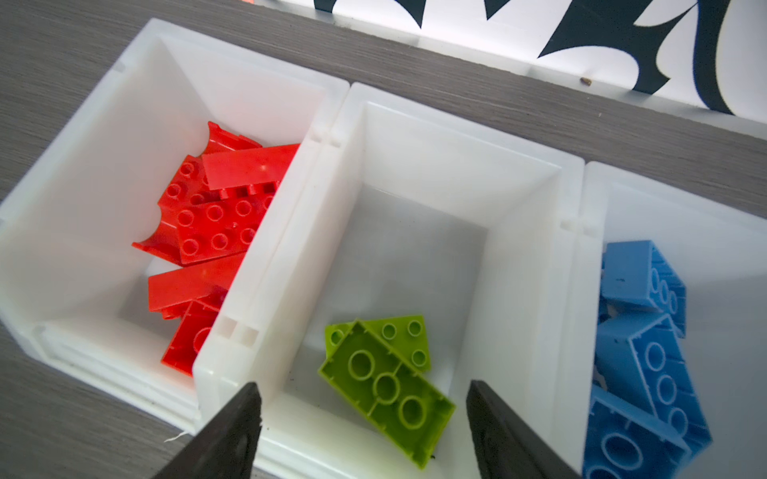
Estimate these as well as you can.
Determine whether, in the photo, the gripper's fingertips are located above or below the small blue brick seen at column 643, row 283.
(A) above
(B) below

B

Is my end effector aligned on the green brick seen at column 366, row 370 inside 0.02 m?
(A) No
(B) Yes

A

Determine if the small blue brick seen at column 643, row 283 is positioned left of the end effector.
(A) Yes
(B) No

B

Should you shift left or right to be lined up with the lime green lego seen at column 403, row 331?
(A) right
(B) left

A

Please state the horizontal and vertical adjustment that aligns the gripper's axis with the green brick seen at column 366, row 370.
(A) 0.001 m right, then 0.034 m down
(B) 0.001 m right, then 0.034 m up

A

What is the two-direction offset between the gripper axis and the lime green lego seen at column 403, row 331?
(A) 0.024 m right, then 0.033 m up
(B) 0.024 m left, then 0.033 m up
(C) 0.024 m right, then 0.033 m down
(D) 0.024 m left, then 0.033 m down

C

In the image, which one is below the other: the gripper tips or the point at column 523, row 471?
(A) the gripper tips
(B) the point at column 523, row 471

B

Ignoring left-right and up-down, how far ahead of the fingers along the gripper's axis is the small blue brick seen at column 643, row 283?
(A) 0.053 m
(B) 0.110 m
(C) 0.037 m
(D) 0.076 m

A

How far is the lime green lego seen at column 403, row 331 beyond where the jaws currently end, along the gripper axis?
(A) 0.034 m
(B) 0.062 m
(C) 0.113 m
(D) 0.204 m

B

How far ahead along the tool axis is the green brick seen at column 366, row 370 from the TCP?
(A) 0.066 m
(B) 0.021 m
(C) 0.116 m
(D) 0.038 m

D

